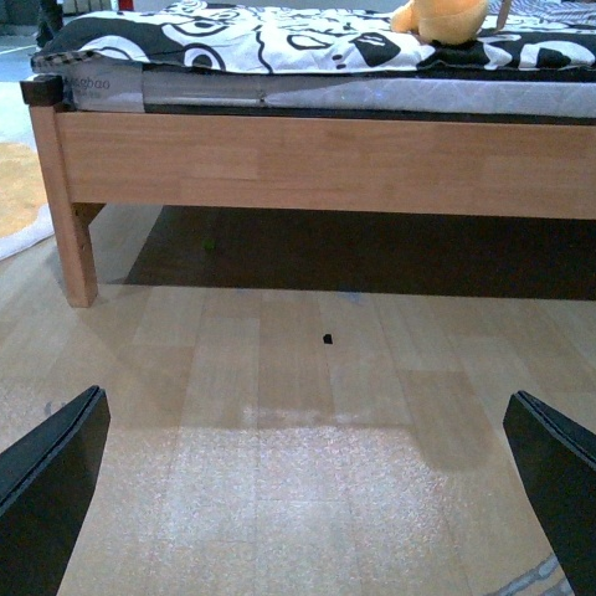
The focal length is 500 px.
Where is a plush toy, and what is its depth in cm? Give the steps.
Location: (447, 21)
Edge pixels: (391, 22), (482, 22)
Span in pixels = 482 - 391 = 91 px
True span ≈ 15.4 cm
Depth = focal length * true span / span in pixels = 500 * 15.4 / 91 = 84.6 cm
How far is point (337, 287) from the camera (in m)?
1.157
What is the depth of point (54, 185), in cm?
87.0
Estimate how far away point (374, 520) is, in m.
0.638
